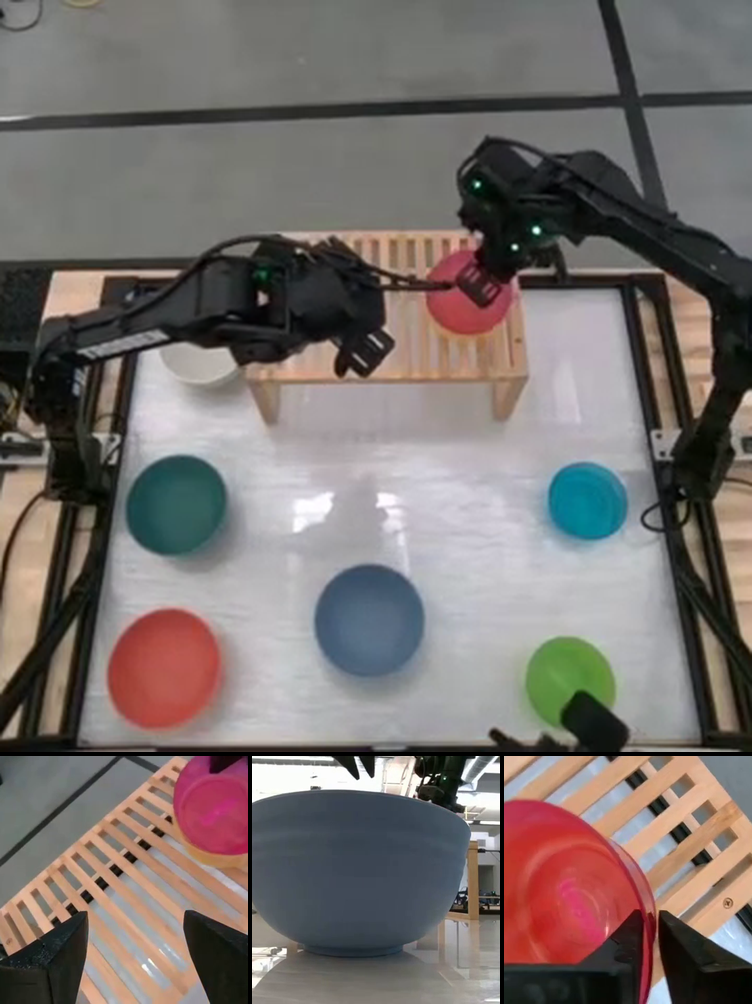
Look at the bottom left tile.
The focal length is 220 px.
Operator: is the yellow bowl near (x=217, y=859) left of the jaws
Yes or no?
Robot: no
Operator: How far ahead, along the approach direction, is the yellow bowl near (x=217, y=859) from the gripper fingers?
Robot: about 14.9cm
